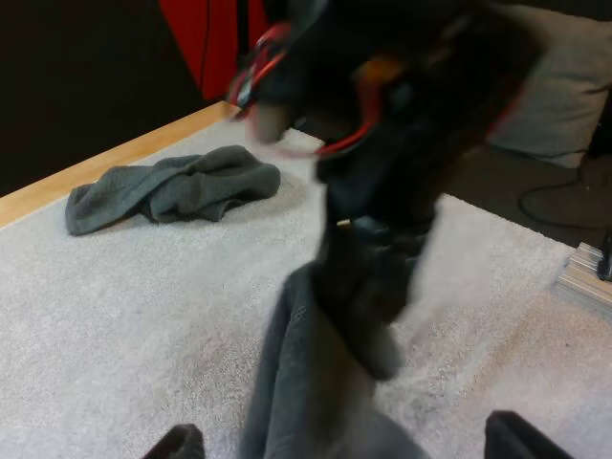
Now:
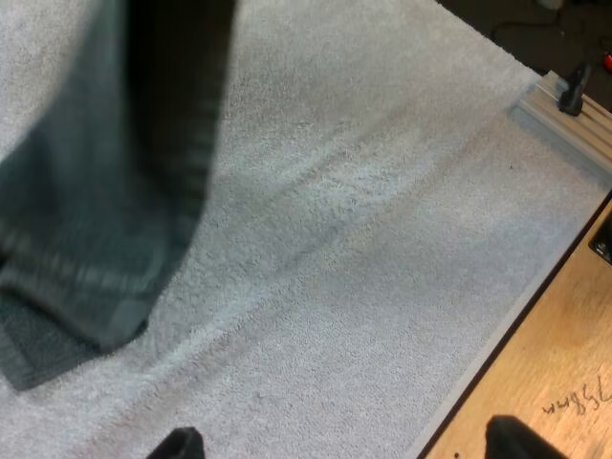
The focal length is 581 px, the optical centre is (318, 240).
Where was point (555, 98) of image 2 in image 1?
[592, 269]
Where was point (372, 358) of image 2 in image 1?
out of view
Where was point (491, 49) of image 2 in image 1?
[519, 231]
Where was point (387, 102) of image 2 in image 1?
[431, 301]
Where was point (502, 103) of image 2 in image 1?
[542, 281]
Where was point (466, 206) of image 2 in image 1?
[531, 393]
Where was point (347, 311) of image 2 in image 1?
out of view
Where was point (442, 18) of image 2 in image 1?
[466, 213]
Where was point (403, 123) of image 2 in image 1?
[450, 319]
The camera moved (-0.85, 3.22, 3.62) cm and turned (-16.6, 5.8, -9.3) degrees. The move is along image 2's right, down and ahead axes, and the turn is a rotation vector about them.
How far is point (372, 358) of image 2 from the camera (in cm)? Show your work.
Match in image 1: out of view, so can't triangulate
Depth ≈ 39.2 cm
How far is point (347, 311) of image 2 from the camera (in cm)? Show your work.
Match in image 1: out of view, so can't triangulate
Depth ≈ 40.6 cm
